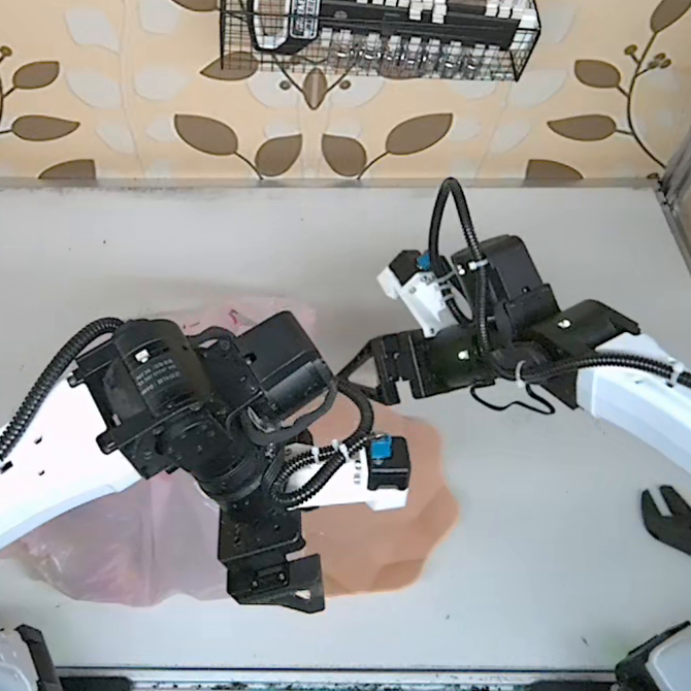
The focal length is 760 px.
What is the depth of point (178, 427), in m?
0.43
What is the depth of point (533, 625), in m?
0.82
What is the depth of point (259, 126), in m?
1.18
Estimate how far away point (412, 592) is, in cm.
78.6
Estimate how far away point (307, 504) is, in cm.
51.1
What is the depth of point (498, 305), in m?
0.66
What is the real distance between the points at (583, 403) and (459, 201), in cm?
19.5
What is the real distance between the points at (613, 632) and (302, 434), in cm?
53.1
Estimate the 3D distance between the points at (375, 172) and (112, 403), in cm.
89.4
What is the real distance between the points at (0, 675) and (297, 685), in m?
0.33
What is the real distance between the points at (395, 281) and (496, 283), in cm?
13.4
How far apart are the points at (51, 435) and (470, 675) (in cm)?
58.8
